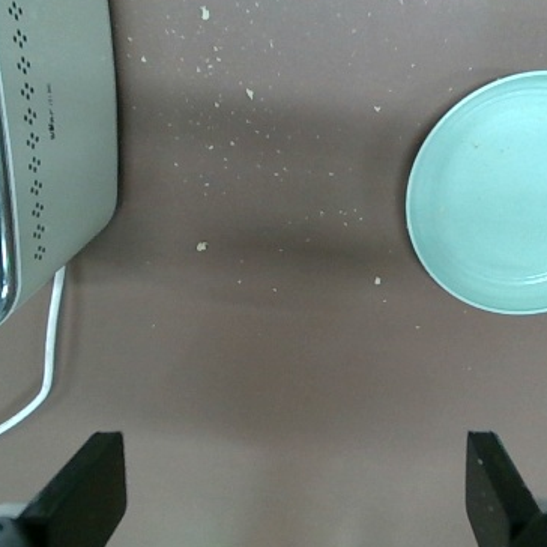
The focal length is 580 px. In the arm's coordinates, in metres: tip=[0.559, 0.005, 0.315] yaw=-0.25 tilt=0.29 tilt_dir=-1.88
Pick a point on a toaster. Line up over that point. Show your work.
Toaster: at (29, 128)
Where the gripper would land: (326, 154)
Gap right in the picture ≈ -0.152 m
Gap up in the picture ≈ 0.056 m
Picture right, in the arm's axes = (cos(yaw), sin(yaw)) = (cos(-0.25), sin(-0.25)) = (0.969, -0.247)
Picture up, in the arm's axes = (-sin(yaw), cos(yaw)) = (0.247, 0.969)
Move = gap right · picture right + gap up · picture up = -0.152 · (0.969, -0.247) + 0.056 · (0.247, 0.969) = (-0.133, 0.092) m
Goal = tip + move = (0.559, 0.005) + (-0.133, 0.092) = (0.426, 0.097) m
Distance to move = √((-0.133)² + 0.092²) = 0.162 m
Lined up to begin with (within 0.02 m)? 0.162 ≥ 0.02, so no
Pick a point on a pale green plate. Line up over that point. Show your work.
Pale green plate: at (535, 193)
Where the gripper would land: (326, 154)
Gap right in the picture ≈ 0.170 m
Gap up in the picture ≈ -0.035 m
Picture right, in the arm's axes = (cos(yaw), sin(yaw)) = (cos(-0.25), sin(-0.25)) = (0.969, -0.247)
Picture up, in the arm's axes = (-sin(yaw), cos(yaw)) = (0.247, 0.969)
Move = gap right · picture right + gap up · picture up = 0.170 · (0.969, -0.247) + (-0.035) · (0.247, 0.969) = (0.156, -0.076) m
Goal = tip + move = (0.559, 0.005) + (0.156, -0.076) = (0.715, -0.071) m
Distance to move = √(0.156² + (-0.076)²) = 0.174 m
Lined up to begin with (within 0.02 m)? 0.174 ≥ 0.02, so no
